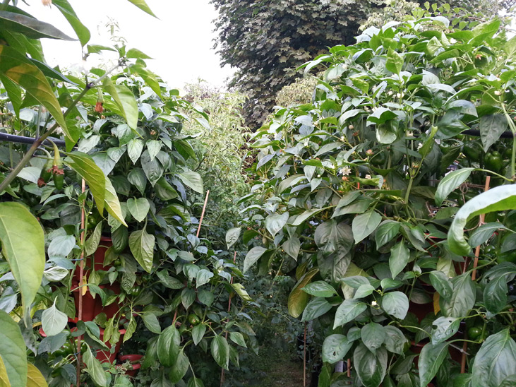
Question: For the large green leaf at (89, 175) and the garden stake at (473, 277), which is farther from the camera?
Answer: the garden stake

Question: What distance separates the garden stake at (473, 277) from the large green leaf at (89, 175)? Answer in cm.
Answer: 103.1 cm

